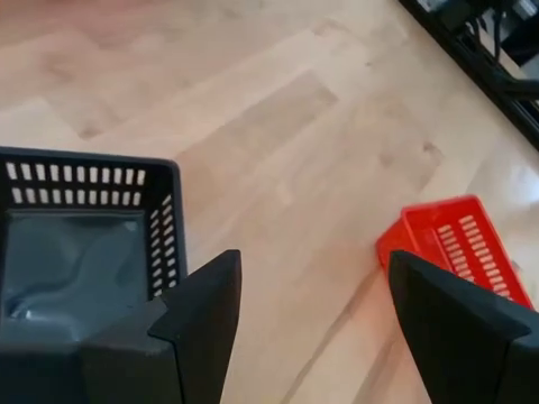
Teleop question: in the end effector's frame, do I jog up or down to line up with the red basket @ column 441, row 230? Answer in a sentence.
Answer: It's down.
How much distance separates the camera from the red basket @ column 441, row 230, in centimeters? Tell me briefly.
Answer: About 38 centimeters.
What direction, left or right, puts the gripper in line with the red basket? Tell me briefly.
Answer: Going by the photo, right.
